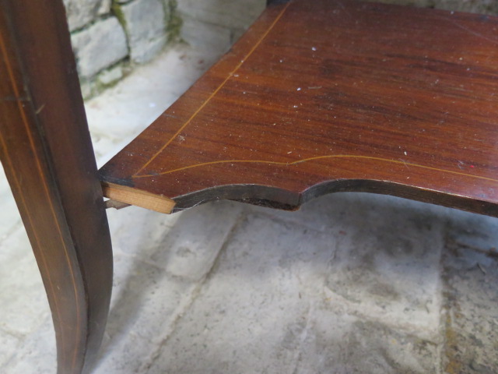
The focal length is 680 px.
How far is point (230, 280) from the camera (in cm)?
60.0
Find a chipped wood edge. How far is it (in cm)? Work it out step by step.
Pixel: (138, 198)
Endpoints: (102, 188), (173, 207)
Size in pixels = sqrt((173 - 102)^2 + (207 - 188)^2) = 73 px
Actual size ≈ 4.5 cm
Distance from the camera = focal length * actual size / size in pixels = 680 * 4.5 / 73 = 41.9 cm
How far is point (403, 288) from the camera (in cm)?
60.1
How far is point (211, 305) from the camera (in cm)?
57.9
